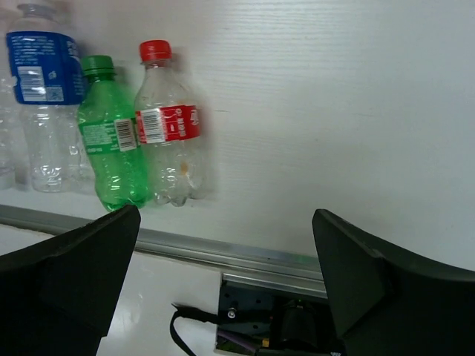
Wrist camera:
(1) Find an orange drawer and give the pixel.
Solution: Not found
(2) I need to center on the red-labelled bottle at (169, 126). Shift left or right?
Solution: Left
